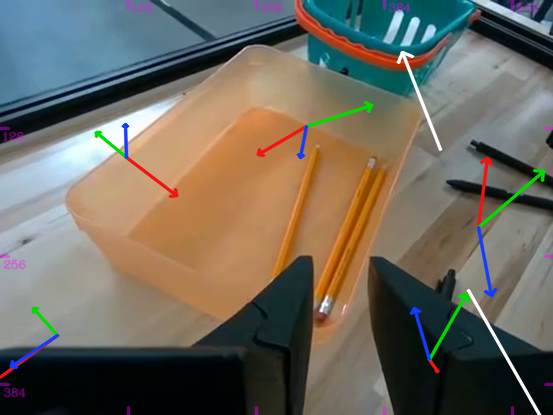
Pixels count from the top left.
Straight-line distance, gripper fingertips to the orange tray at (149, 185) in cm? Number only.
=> 23.8
